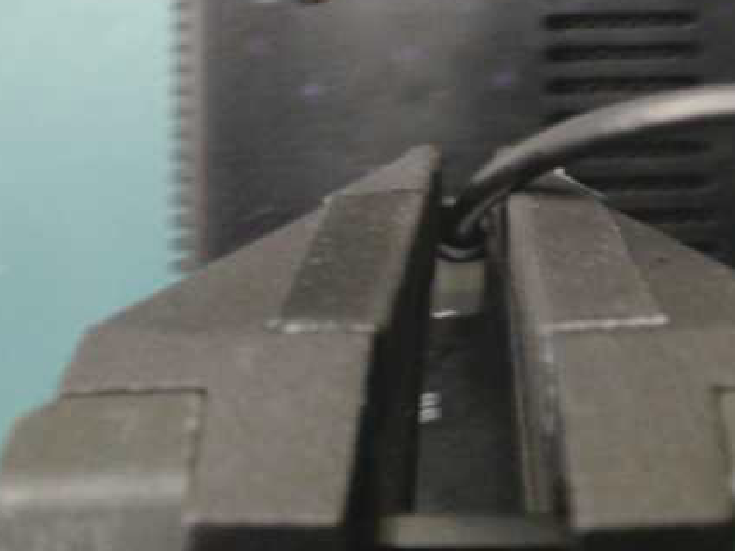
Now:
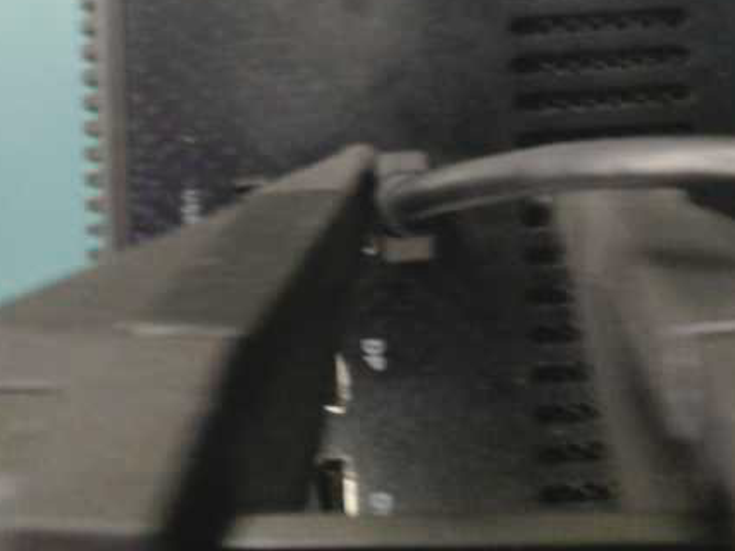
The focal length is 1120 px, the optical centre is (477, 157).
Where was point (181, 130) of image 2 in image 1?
[261, 200]
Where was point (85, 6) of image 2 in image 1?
[177, 93]
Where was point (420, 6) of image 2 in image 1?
[469, 99]
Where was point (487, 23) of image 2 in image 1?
[528, 115]
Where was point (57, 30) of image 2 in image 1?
[117, 127]
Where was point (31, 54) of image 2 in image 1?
[92, 149]
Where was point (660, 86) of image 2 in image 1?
[679, 175]
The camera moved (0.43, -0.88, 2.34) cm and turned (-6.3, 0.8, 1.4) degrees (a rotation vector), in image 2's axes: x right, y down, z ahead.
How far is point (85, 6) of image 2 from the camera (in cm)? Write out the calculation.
Match in image 1: (177, 93)
Lens distortion: small
With the camera's turn undone = (177, 93) rotated by (6.3, -0.8, -1.4) degrees = (153, -25)
Disparity in x = 153 - 85 = 68 px
Pixels from centre = 153 - 477 = -324 px
Depth = (focal length * move right - pixels from centre * move ahead) / disparity = (1120 * 0.43 - (-324) * 2.34) / 68 = (481.6 - (-758.16)) / 68 = 1239.76 / 68 = 18.2 cm
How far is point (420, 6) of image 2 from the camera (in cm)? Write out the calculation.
Match in image 1: (469, 99)
Lens distortion: small
With the camera's turn undone = (469, 99) rotated by (6.3, -0.8, -1.4) degrees = (450, -25)
Disparity in y = -25 - 6 = -31 px
Pixels from centre = -25 - 157 = -182 px
Depth = (focal length * move down - pixels from centre * move ahead) / disparity = (1120 * (-0.88) - (-182) * 2.34) / (-31) = (-985.6 - (-425.88)) / (-31) = -559.72 / (-31) = 18.1 cm
